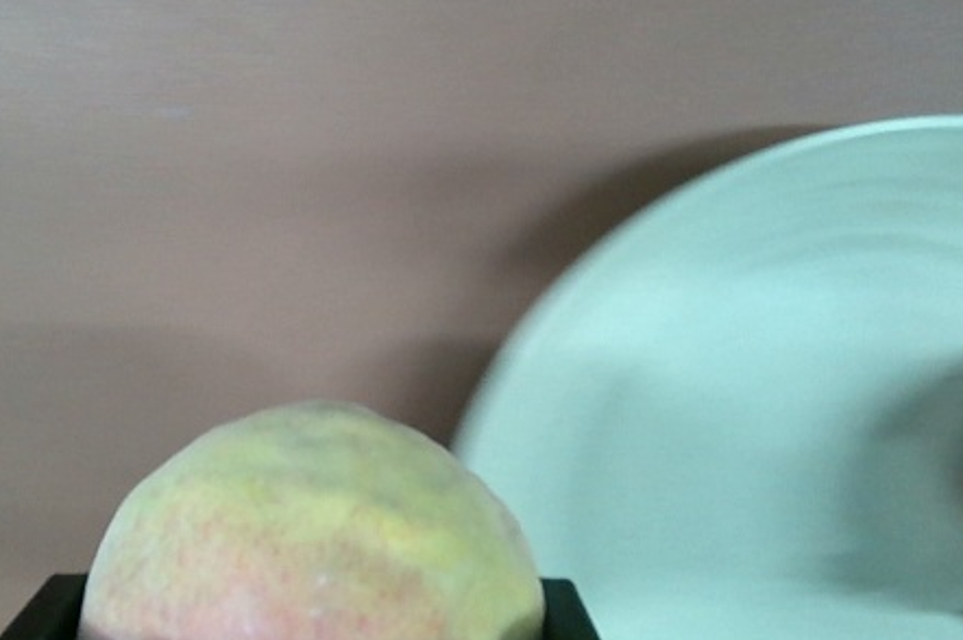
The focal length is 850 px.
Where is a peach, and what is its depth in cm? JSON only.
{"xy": [312, 606], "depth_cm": 11.6}
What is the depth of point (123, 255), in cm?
23.7
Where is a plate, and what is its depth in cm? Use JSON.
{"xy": [728, 425], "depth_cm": 23.0}
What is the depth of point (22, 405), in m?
0.25
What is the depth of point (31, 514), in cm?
25.8
